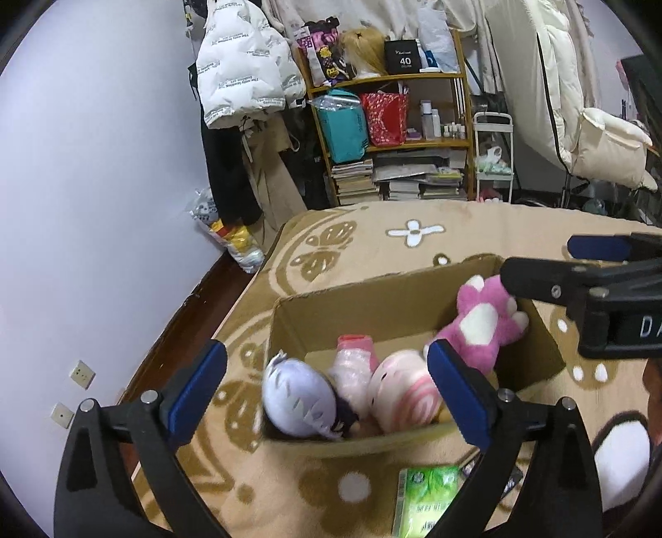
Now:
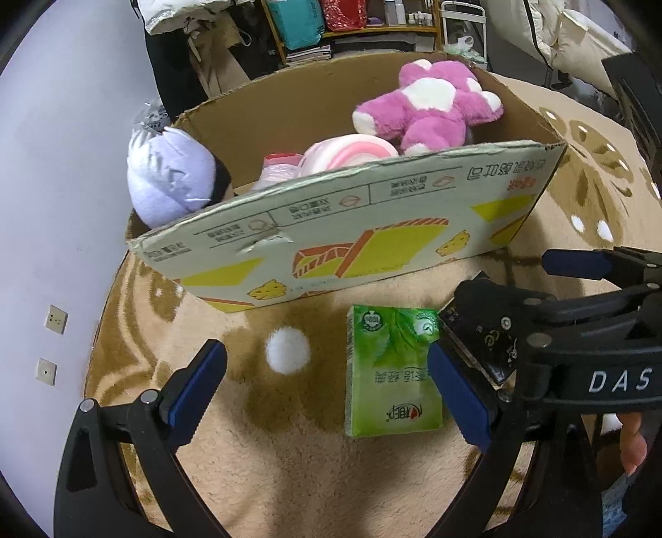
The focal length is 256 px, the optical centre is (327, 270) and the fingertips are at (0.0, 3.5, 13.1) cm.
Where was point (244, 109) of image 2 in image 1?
[330, 306]
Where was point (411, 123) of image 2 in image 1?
[463, 359]
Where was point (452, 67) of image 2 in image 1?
[498, 286]
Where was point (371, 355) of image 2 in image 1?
[415, 497]
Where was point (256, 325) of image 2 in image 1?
[330, 470]
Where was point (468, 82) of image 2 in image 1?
[508, 304]
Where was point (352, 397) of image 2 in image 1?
[401, 519]
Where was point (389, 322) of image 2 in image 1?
[428, 478]
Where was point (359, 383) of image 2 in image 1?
[407, 512]
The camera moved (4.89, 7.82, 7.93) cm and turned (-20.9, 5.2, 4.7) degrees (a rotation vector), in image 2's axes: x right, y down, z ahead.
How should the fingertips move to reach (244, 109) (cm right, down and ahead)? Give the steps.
Match in image 1: (330, 306)
Lens distortion: too large to triangulate
Estimated depth: about 17.7 cm
Right of the camera: about -7.1 cm
Down from the camera: about -13.6 cm
Offset = (right, down, depth) - fingertips = (-7.1, -13.6, 17.7) - (0.0, 3.5, 13.1) = (-7.1, -17.1, 4.6) cm
Between the fingers? no
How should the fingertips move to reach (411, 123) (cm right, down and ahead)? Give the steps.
Match in image 1: (463, 359)
Lens distortion: too large to triangulate
Estimated depth: about 12.5 cm
Right of the camera: about 4.9 cm
Down from the camera: about -8.5 cm
Offset = (right, down, depth) - fingertips = (4.9, -8.5, 12.5) - (0.0, 3.5, 13.1) = (4.9, -12.0, -0.6) cm
Between the fingers? no
